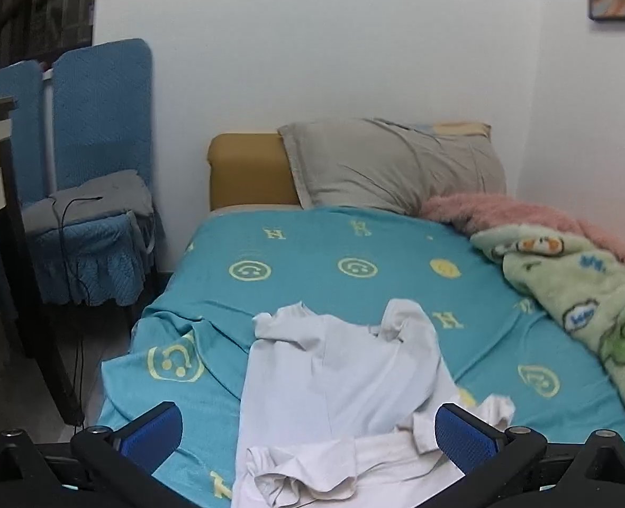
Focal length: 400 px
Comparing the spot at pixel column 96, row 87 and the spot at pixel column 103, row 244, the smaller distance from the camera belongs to the spot at pixel column 103, row 244.
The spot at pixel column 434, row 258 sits 33 inches from the camera.
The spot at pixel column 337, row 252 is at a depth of 32 inches.
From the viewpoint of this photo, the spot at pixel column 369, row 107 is 48 inches away.
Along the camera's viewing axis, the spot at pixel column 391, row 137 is 43 inches out.
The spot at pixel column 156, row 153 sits 48 inches from the camera.
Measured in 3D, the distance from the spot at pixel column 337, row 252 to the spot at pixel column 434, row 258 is 9 inches.
